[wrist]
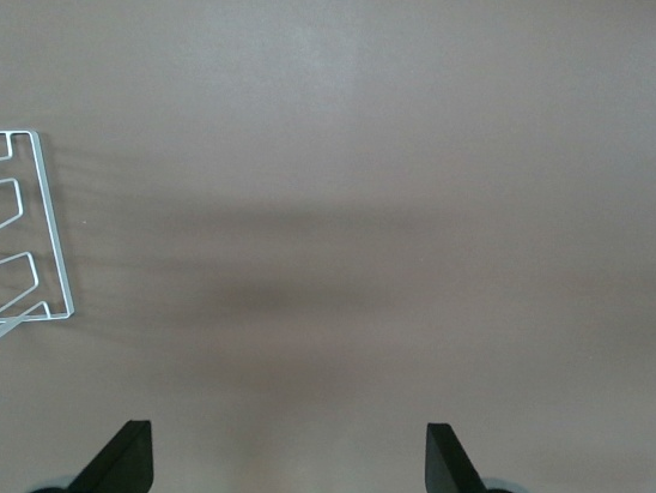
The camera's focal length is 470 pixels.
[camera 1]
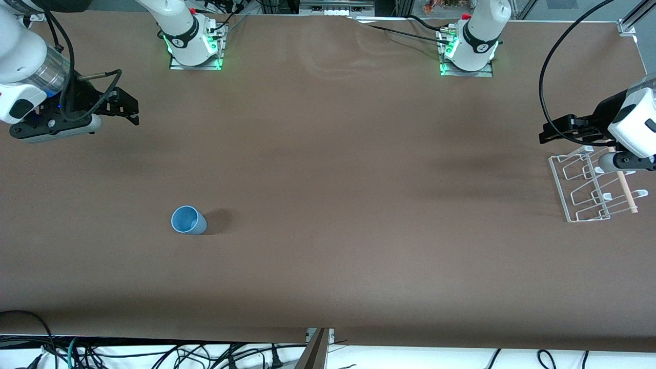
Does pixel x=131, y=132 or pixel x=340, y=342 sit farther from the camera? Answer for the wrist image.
pixel x=340, y=342

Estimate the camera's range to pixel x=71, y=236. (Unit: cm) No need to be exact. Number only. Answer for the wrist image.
56

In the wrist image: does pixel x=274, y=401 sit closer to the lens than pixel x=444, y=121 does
no

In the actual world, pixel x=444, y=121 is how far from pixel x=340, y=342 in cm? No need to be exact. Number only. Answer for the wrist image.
31

